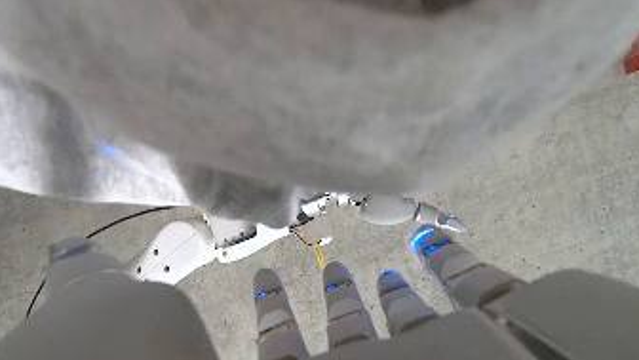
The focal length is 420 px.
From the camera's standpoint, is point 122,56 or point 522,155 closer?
point 122,56

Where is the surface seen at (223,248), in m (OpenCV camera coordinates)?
(-0.142, 0.092, 0.592)

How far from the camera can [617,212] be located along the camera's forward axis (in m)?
1.105

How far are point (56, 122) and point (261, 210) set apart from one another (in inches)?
2.64

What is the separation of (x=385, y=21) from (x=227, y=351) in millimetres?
1025

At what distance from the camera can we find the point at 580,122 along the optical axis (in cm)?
110.4

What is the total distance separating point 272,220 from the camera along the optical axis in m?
0.137

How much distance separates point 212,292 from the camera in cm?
96.3

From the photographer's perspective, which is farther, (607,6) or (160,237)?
(160,237)

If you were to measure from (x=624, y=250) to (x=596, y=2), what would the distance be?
1.280 m

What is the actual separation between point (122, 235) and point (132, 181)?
34.69 inches

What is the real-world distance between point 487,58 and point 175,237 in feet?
1.851

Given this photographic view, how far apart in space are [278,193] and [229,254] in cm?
50.6

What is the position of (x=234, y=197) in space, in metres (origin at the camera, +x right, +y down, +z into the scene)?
(-0.025, 0.005, 0.121)

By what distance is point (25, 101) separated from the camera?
0.113 metres

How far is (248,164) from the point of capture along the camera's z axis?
0.056 m

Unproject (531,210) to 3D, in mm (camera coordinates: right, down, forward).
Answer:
(496, 75, 1077)

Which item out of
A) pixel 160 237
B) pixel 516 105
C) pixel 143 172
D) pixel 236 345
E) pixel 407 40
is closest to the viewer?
pixel 407 40

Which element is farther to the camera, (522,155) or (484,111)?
(522,155)

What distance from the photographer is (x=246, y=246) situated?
607 millimetres

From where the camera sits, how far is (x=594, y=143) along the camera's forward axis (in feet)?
3.628

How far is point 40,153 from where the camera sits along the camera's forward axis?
0.125m

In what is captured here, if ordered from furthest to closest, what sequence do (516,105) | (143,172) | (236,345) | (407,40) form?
(236,345) > (143,172) > (516,105) > (407,40)
